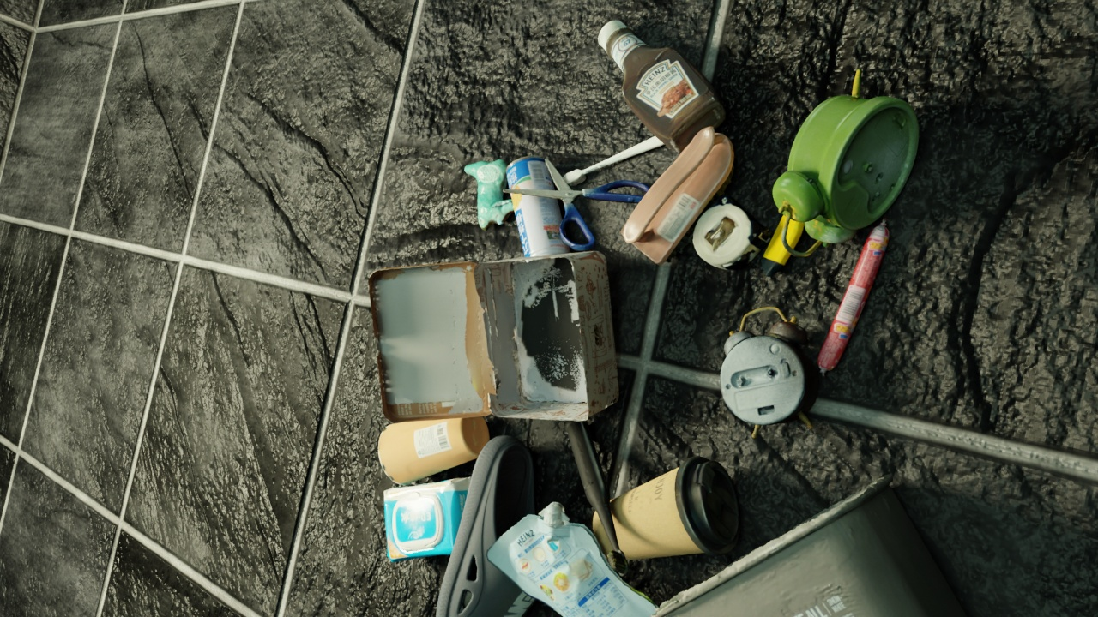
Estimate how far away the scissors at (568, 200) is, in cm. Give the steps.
Edge pixels: (515, 184), (588, 250)
True size across the view ≈ 11.0 cm
Size in the image = sqrt((588 - 515)^2 + (250 - 184)^2) = 98 px
Focal length ≈ 790 px
Depth = focal length * true size / size in the image = 790 * 11.0 / 98 = 88.7 cm
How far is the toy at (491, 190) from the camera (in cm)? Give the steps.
Edge pixels: (482, 161), (500, 225)
True size across the view ≈ 8.4 cm
Size in the image = sqrt((500 - 482)^2 + (225 - 161)^2) = 66 px
Depth = focal length * true size / size in the image = 790 * 8.4 / 66 = 100.5 cm
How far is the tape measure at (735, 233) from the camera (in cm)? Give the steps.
Edge pixels: (700, 215), (752, 259)
True size across the view ≈ 6.9 cm
Size in the image = sqrt((752 - 700)^2 + (259 - 215)^2) = 68 px
Depth = focal length * true size / size in the image = 790 * 6.9 / 68 = 80.2 cm
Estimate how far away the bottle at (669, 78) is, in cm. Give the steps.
Edge pixels: (609, 21), (716, 127)
True size across the view ≈ 16.6 cm
Size in the image = sqrt((716 - 609)^2 + (127 - 21)^2) = 151 px
Depth = focal length * true size / size in the image = 790 * 16.6 / 151 = 86.8 cm
